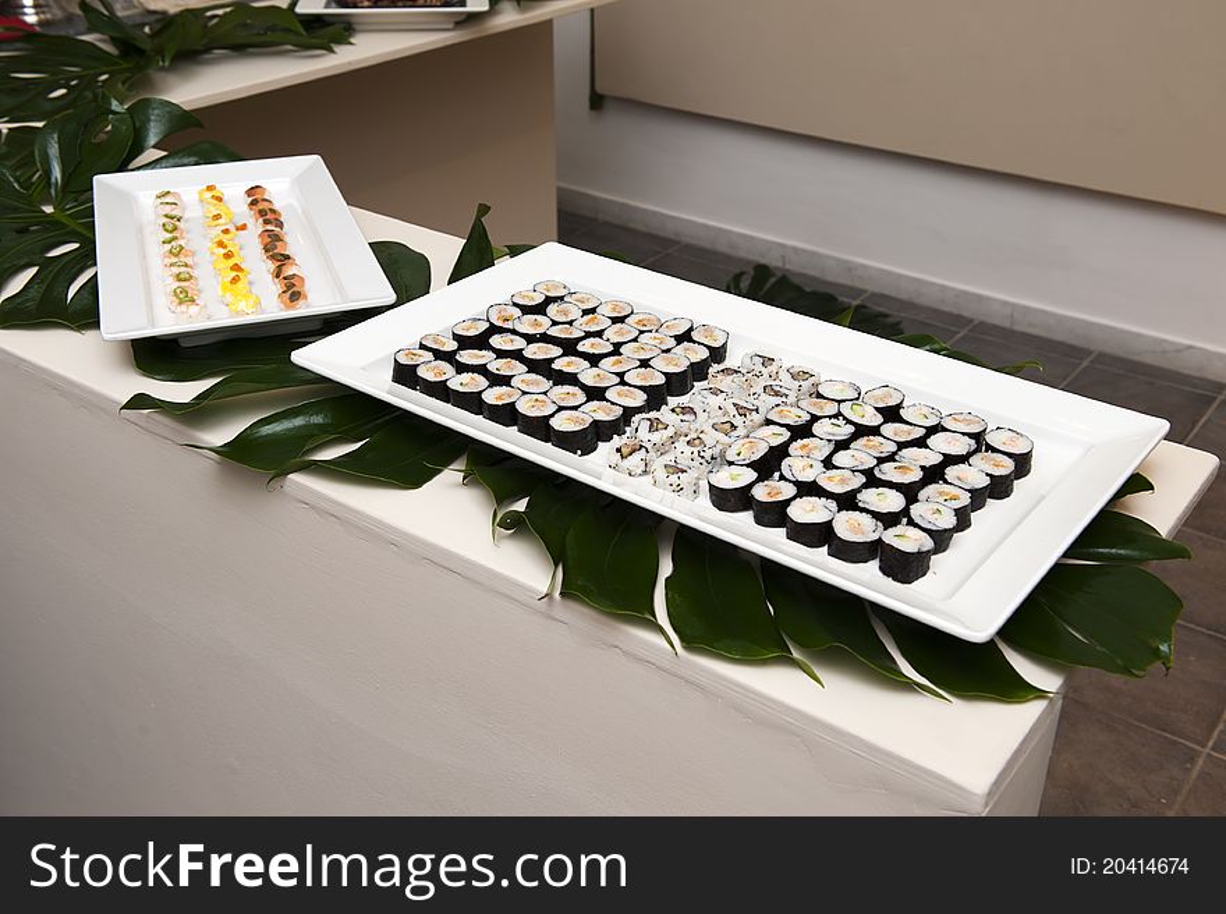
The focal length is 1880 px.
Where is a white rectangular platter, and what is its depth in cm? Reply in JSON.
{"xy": [843, 355], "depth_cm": 124.7}
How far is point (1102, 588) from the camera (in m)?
1.06
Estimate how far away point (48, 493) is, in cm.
142.1
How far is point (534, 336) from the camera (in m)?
1.26
